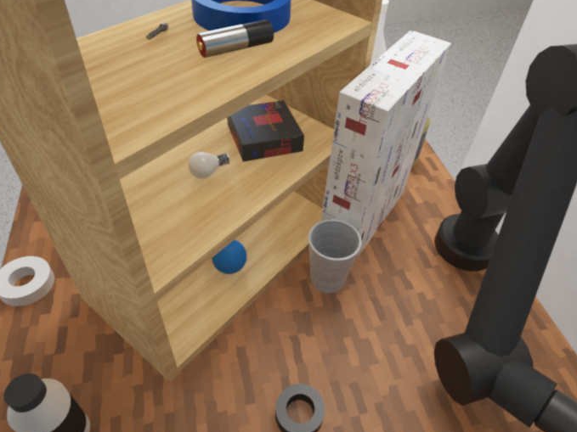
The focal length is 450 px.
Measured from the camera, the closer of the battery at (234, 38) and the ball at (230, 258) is the battery.
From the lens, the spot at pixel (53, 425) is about 424 mm away.
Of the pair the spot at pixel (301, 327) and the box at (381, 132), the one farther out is the spot at pixel (301, 327).
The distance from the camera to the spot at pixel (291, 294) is 623 mm.
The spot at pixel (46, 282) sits 601 mm from the camera.
